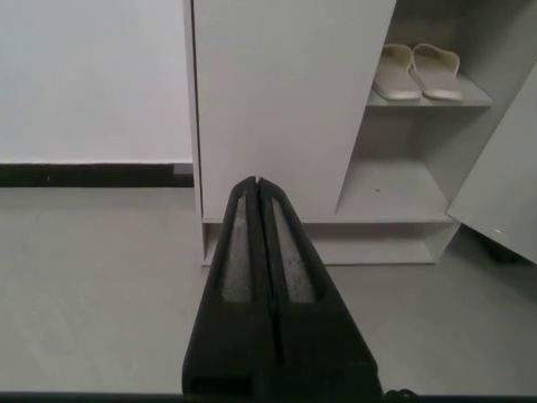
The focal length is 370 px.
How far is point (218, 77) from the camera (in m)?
0.541
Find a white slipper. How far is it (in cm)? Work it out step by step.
Location: (435, 62)
Edges: (411, 72), (457, 72)
Size in pixels = 457 - 411 = 46 px
Actual size ≈ 9.3 cm
Depth = focal length × actual size / size in pixels = 370 × 9.3 / 46 = 74.8 cm
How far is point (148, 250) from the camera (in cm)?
90.7
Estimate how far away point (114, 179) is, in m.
1.033
